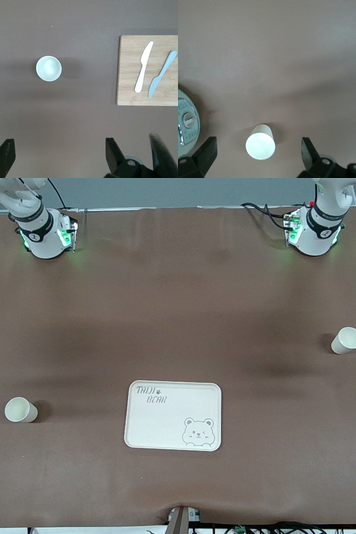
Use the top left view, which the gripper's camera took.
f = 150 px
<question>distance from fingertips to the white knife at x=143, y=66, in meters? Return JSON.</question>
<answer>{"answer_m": 0.447}</answer>
